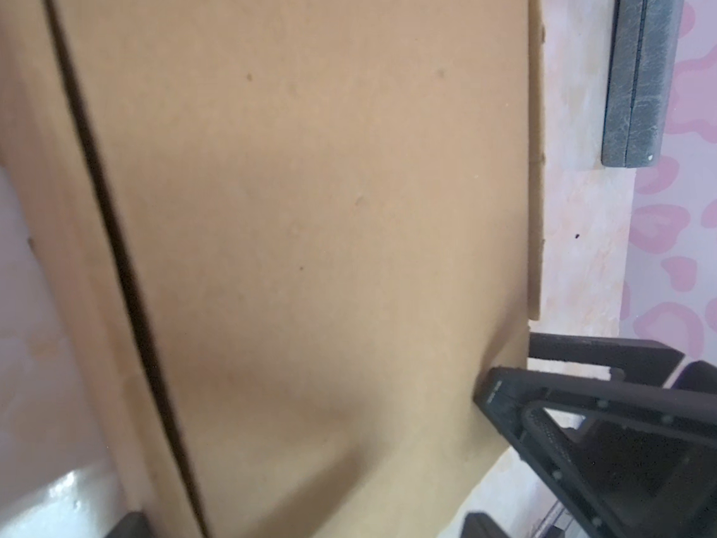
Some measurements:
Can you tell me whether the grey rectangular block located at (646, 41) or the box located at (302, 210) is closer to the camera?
the box
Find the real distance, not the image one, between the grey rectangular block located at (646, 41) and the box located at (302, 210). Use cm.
approximately 38.9 centimeters
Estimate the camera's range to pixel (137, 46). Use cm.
approximately 5.9 centimeters
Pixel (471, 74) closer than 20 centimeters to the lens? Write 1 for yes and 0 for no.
1
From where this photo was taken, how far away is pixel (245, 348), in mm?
approximately 78 millimeters
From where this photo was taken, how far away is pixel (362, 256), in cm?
approximately 10.0 centimeters
